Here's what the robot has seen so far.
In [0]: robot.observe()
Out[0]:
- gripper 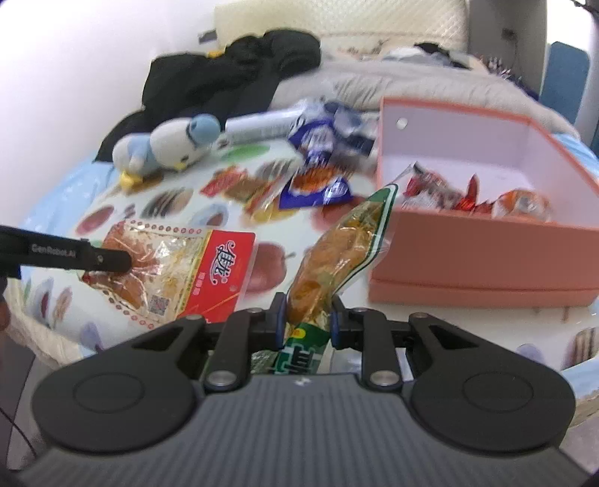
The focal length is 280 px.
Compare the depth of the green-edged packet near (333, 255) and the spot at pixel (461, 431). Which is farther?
The green-edged packet near (333, 255) is the farther one.

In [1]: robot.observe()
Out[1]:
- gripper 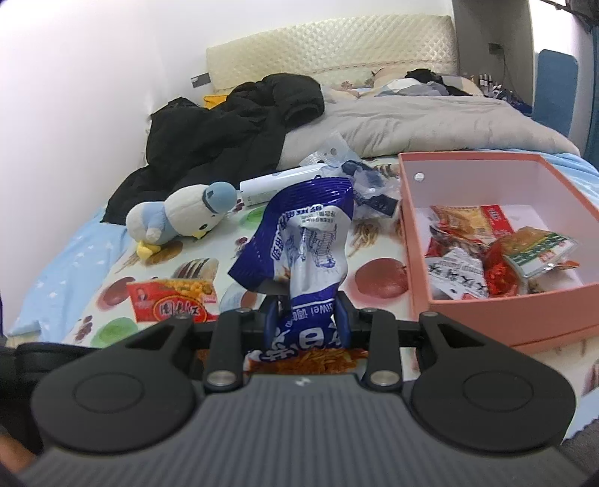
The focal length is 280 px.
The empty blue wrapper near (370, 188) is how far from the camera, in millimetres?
Close to 480 millimeters.

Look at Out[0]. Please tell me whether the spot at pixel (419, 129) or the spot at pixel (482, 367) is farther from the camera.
The farther one is the spot at pixel (419, 129).

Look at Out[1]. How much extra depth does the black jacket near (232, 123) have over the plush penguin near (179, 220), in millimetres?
By about 206 millimeters.

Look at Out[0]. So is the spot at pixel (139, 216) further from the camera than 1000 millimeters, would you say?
nope

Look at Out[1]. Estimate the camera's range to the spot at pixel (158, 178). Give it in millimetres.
Looks like 735 millimeters.

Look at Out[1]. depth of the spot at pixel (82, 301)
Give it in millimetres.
449 millimeters.

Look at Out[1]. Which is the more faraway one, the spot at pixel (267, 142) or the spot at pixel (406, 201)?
Looks like the spot at pixel (267, 142).

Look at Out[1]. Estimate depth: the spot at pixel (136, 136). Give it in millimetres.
The depth is 1577 millimeters.

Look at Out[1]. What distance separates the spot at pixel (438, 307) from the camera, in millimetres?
Around 201 millimeters.

